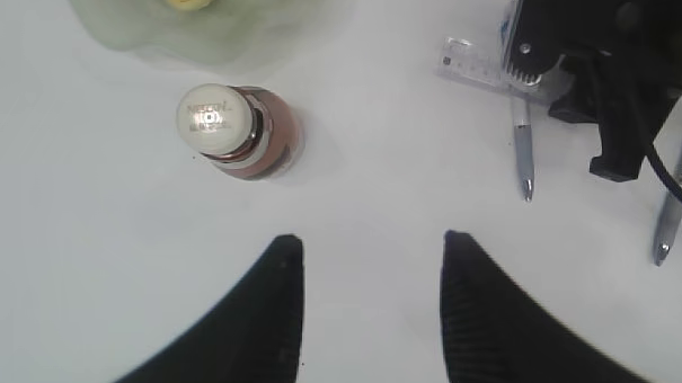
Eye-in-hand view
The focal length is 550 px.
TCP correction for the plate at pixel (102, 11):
left: 18 centimetres and up: 1 centimetre
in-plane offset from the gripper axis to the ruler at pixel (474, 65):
right: 8 centimetres and down: 3 centimetres
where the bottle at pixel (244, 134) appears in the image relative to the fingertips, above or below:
above
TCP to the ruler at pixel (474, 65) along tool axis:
31 centimetres
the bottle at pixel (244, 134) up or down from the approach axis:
down
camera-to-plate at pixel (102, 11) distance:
37 centimetres
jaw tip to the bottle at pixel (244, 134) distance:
15 centimetres
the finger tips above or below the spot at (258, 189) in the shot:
below
